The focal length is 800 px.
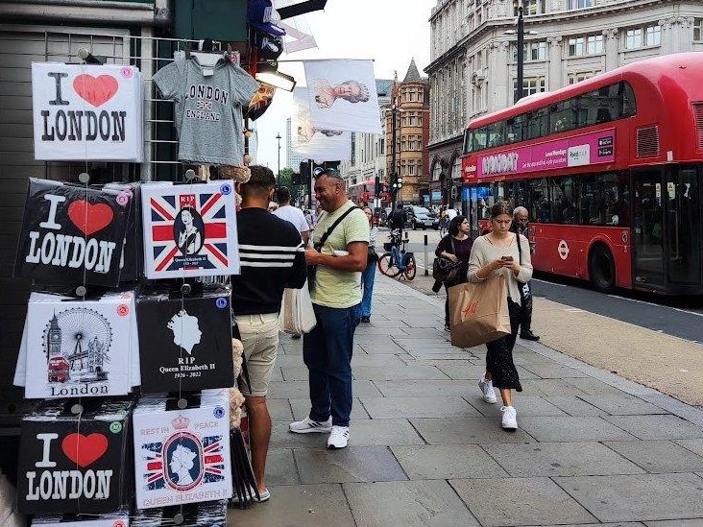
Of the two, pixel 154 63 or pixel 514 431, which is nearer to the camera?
pixel 154 63

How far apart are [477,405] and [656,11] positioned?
59.3 meters

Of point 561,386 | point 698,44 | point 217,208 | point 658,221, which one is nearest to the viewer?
point 217,208

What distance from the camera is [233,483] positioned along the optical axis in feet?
14.2

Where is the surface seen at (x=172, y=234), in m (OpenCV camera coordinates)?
(-0.82, -0.13, 3.65)

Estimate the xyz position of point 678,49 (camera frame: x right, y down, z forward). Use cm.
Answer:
(2379, -1558, 5777)

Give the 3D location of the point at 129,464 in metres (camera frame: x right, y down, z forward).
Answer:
(-1.02, 0.92, 3.65)

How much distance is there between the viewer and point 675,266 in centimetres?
1390

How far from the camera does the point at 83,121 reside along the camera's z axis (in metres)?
3.77

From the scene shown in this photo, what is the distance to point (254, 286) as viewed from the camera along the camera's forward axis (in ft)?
15.0

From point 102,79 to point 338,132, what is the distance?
34.9ft

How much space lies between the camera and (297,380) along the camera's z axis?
7.62 metres

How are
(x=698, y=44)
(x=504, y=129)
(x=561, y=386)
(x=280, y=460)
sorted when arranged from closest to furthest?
(x=280, y=460), (x=561, y=386), (x=504, y=129), (x=698, y=44)

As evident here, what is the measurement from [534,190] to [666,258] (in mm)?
5638

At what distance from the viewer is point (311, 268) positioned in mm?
5557

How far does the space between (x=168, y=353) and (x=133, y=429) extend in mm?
376

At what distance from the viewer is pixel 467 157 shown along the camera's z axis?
24397 millimetres

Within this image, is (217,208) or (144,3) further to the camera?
(144,3)

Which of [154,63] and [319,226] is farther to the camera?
[319,226]

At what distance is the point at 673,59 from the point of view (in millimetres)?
14341

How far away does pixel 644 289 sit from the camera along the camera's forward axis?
48.7 feet

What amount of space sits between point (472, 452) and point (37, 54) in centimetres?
368

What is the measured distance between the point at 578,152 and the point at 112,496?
15128 millimetres
